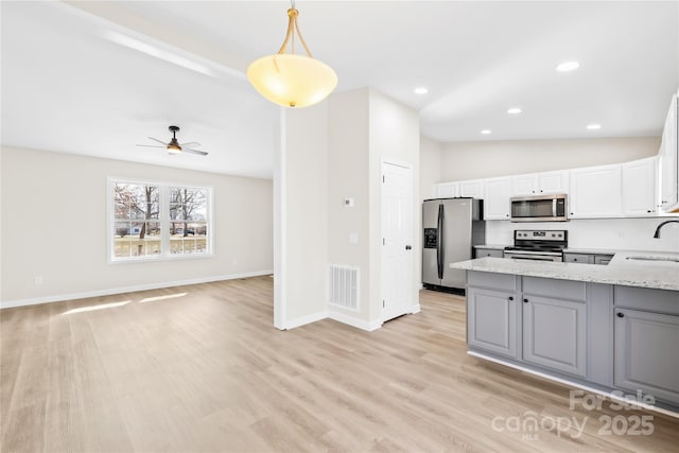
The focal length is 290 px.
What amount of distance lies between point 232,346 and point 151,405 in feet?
3.53

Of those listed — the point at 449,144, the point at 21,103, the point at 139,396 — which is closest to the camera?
the point at 139,396

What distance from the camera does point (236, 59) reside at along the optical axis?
2979mm

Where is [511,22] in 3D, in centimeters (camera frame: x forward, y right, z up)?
(237, 138, 163)

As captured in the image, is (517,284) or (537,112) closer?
(517,284)

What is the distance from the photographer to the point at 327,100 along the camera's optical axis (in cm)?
404

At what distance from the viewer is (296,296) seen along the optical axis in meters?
3.78

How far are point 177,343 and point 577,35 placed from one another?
484cm

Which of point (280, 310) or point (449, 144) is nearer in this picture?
point (280, 310)

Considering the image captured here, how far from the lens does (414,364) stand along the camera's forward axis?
2.73 meters

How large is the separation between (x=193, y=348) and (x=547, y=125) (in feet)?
18.9

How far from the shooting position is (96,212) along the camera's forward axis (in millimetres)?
5699

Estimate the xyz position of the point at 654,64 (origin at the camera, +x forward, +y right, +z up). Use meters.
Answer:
(2.78, 2.96, 1.53)

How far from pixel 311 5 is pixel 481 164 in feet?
15.8

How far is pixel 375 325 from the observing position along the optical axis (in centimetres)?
366

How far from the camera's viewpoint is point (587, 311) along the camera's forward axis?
222 cm

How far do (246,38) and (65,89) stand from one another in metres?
2.20

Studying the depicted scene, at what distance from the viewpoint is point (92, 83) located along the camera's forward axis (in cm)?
308

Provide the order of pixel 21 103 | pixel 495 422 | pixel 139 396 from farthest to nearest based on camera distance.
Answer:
pixel 21 103, pixel 139 396, pixel 495 422

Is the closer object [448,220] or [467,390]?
[467,390]

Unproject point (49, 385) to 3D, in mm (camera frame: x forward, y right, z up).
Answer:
(2410, -2371, -1300)

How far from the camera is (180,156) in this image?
5.83m

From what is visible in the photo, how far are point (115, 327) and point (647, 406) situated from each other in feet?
17.6
